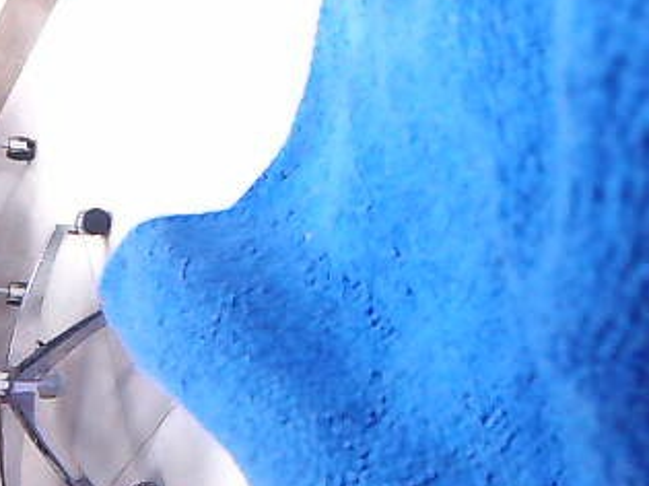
[request] What's the 3D distance the point at 647,60 to the point at 56,472?
[reply] 1.97 meters.
[request] What's the 3D distance the point at 202,93 to the point at 606,367?
[reply] 0.20 meters.
[request] What's the 3D distance the rag seen at 617,221 to the point at 635,303?
[reply] 0.01 meters.
[request] What's the depth of the point at 637,439 in this frame?
[reply] 0.10 meters.
[request] How far does the rag seen at 617,221 lie from the point of view of this shot?
[reply] 0.09 meters.
[request] Is the point at 606,367 farther from the camera than the point at 202,93?
[reply] No.
[request] At what distance from the camera does the point at 635,303 appear?
[reply] 0.10 meters.
